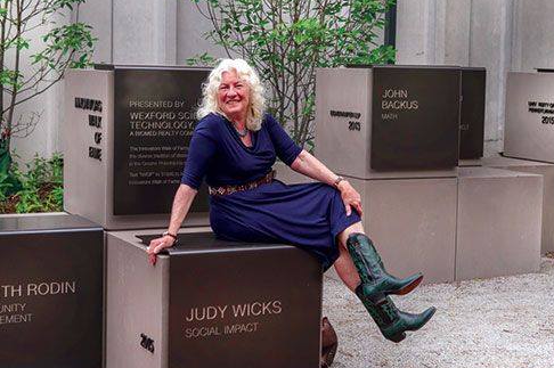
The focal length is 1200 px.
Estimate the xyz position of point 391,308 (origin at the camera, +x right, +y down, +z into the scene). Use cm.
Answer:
(56, 60, 583)

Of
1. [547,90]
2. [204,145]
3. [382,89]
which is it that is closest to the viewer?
[204,145]

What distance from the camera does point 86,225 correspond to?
20.1 ft

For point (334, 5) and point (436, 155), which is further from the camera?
point (334, 5)

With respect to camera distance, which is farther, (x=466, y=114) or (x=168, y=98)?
(x=466, y=114)

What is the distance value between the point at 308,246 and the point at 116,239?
3.09ft

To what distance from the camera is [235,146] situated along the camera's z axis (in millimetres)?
5962

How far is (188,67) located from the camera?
6356mm

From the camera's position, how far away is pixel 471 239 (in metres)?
9.08

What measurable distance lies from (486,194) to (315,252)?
369 centimetres

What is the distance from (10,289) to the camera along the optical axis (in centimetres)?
582

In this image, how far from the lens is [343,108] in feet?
29.0

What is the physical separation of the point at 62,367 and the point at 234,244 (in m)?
1.12

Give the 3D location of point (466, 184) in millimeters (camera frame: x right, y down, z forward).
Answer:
(1423, 0, 8995)

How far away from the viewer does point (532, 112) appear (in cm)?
1047

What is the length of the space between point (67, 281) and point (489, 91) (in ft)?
27.3

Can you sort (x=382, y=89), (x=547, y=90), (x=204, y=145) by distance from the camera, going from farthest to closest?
(x=547, y=90) > (x=382, y=89) > (x=204, y=145)

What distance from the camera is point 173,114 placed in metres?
6.28

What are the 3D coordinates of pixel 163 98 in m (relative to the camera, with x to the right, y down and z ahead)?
(-0.59, -0.44, 6.25)

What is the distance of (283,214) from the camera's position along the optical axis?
19.1ft

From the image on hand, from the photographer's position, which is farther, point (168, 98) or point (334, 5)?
point (334, 5)

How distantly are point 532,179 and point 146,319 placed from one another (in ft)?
15.3

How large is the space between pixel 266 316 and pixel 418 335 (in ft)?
6.63
